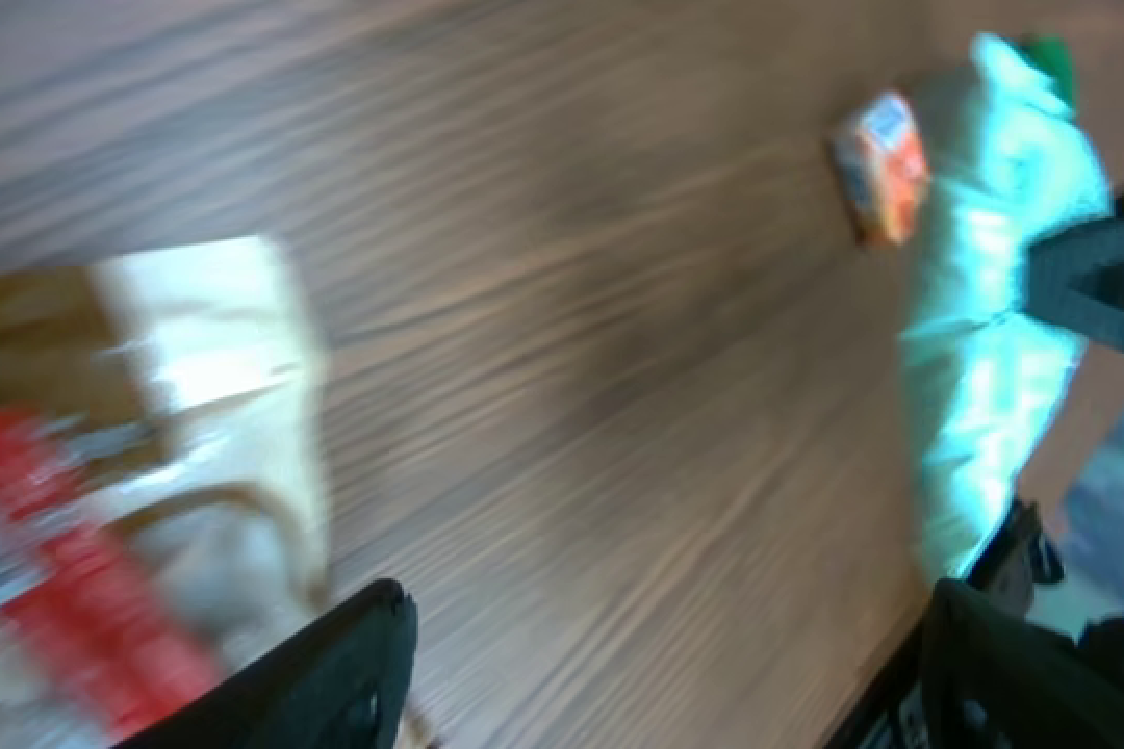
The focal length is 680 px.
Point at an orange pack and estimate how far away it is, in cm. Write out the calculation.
Pixel: (885, 169)
Endpoints: (866, 107), (897, 244)
Size in pixels = sqrt((897 - 866)^2 + (244 - 107)^2) = 140 px
Real size ≈ 8.3 cm
Distance = focal length * real size / size in pixels = 680 * 8.3 / 140 = 40.3 cm
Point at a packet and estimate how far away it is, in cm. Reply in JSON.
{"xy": [998, 313], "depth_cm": 17.1}
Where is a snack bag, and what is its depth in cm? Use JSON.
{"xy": [177, 417], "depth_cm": 18.8}
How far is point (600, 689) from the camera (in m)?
0.32
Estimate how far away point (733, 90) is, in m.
0.35
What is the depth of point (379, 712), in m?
0.09
